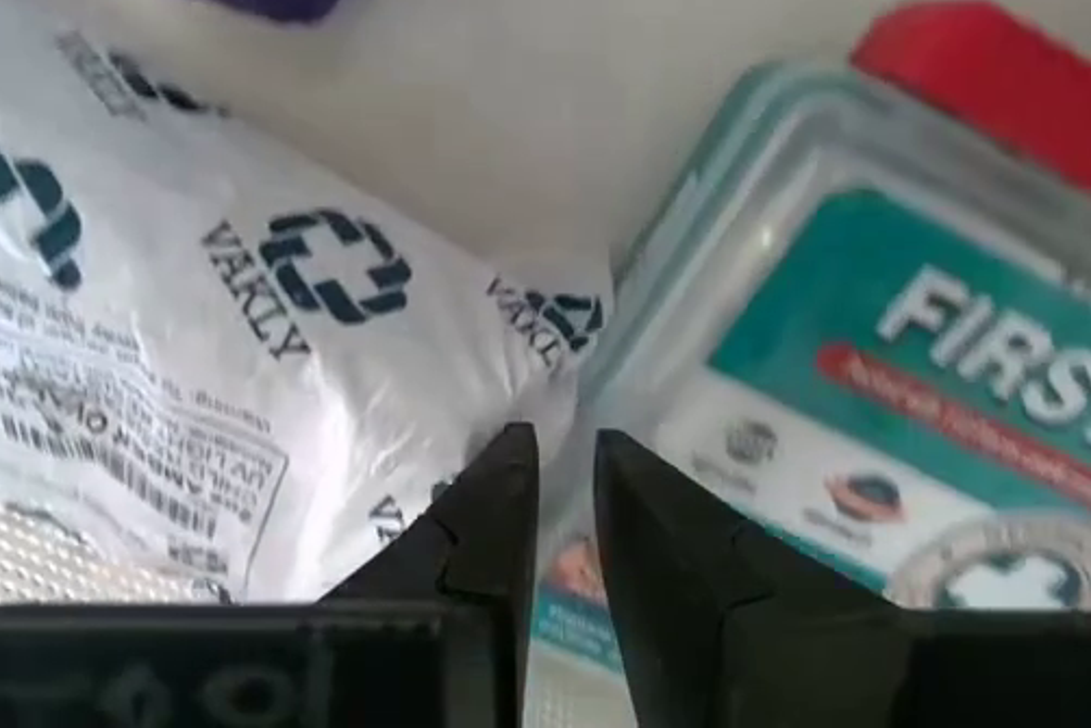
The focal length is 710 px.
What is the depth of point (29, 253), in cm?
11.1
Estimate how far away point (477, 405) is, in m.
0.11
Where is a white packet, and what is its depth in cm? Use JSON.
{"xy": [207, 361], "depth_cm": 11.4}
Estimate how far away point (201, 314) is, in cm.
11.4
